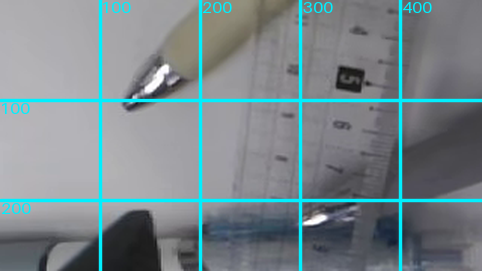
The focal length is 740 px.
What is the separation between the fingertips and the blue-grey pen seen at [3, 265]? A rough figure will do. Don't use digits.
four inches
